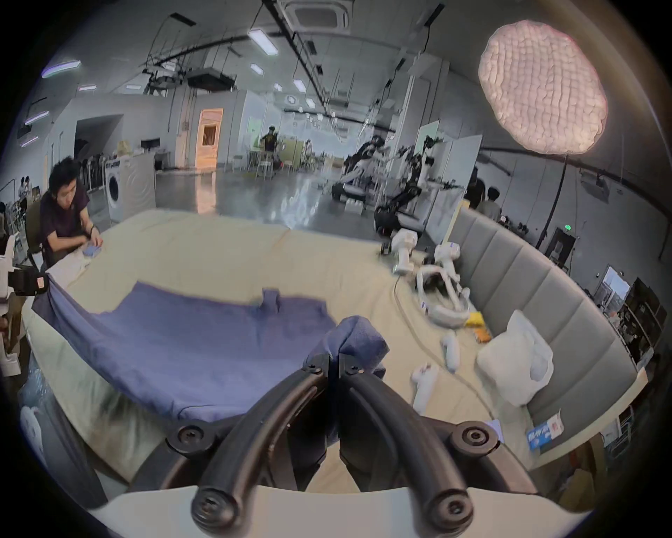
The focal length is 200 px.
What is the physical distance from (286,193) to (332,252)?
11.047 feet

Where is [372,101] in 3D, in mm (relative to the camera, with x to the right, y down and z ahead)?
(1252, -5763, 5148)

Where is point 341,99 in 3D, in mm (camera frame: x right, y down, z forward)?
(162, -5876, 5275)

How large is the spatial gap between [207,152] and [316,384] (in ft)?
27.111

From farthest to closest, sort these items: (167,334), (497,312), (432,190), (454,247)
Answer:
(432,190) → (454,247) → (497,312) → (167,334)

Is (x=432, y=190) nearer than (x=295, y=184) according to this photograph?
Yes

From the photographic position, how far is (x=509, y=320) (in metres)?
0.518

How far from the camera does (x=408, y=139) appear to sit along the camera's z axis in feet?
15.016

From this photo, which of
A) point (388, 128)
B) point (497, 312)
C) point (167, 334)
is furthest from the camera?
point (388, 128)

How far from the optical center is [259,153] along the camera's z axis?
5375 millimetres

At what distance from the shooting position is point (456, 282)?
75.2cm

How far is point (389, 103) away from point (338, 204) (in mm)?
4797

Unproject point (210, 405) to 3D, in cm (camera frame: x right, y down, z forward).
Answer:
(-23.6, 25.6, 26.5)

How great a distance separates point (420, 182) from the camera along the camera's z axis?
7.293ft

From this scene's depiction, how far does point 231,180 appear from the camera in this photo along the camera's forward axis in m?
4.133

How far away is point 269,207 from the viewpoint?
2.871 meters

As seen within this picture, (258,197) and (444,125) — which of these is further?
(444,125)

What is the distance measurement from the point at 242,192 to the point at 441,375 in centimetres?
401.3

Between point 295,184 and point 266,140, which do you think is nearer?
point 295,184

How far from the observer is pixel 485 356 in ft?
1.497

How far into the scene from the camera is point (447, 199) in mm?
2569

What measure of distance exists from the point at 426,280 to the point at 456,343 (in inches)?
11.80

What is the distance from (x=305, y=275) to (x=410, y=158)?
98.01 inches
